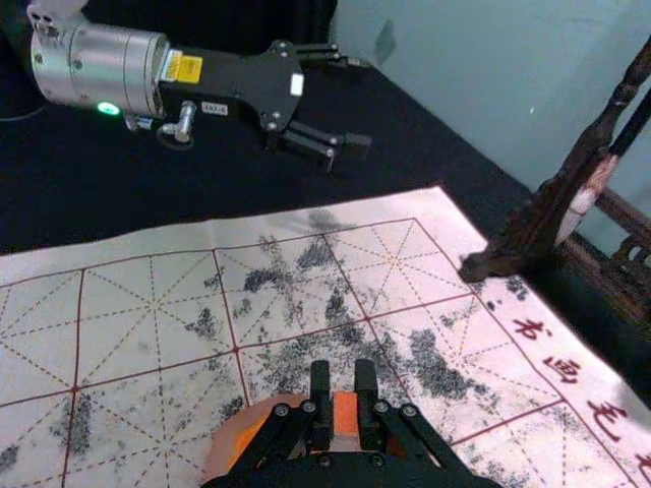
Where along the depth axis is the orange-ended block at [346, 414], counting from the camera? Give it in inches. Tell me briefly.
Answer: Somewhere near 6.0 in.
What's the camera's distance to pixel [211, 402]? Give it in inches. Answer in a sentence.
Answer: I'd estimate 9.6 in.
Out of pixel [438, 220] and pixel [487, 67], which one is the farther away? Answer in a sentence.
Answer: I think pixel [487, 67].
